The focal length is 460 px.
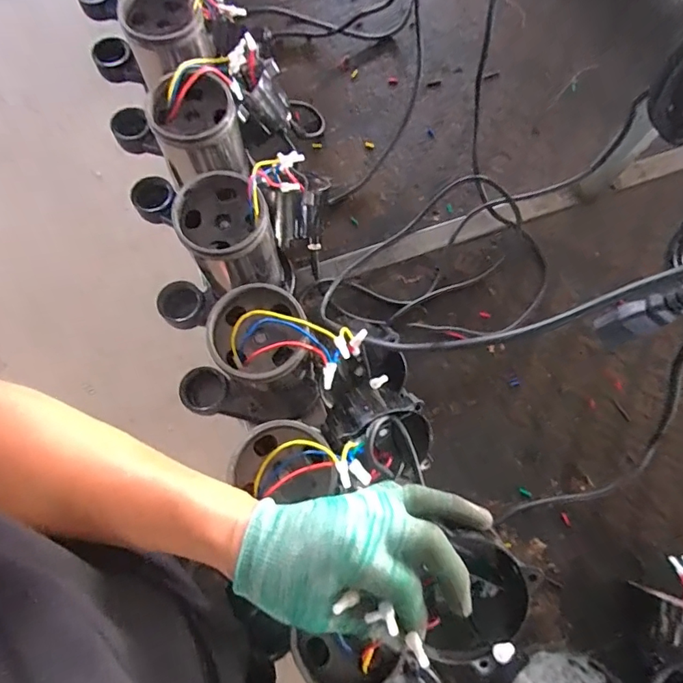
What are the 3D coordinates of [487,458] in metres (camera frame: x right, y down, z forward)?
(0.181, 0.145, 0.575)

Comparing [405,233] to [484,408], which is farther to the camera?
[405,233]

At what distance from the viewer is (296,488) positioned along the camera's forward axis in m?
0.39

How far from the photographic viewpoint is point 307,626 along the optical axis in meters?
0.30

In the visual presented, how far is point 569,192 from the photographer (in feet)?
2.20

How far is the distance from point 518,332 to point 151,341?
2.08 metres

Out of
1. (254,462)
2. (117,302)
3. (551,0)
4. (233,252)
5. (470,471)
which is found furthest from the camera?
(117,302)

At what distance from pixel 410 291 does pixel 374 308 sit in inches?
2.22

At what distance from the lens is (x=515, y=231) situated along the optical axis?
648 mm

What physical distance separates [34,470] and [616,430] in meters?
0.62

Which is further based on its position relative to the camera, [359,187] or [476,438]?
[359,187]

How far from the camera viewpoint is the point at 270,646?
1.575ft

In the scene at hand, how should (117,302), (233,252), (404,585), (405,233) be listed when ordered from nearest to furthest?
(404,585) → (233,252) → (405,233) → (117,302)

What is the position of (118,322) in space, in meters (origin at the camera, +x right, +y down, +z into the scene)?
(-0.993, -0.086, 2.072)

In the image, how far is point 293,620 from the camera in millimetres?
300

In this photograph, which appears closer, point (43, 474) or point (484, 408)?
point (43, 474)

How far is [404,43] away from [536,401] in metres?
0.59

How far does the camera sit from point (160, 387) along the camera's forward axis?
2242mm

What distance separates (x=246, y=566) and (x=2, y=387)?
0.664ft

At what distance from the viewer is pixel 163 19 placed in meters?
0.54

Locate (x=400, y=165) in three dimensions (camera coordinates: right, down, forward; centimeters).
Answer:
(8.6, -25.6, 67.6)

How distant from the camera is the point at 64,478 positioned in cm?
30.7

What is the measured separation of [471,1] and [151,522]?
88.8 cm
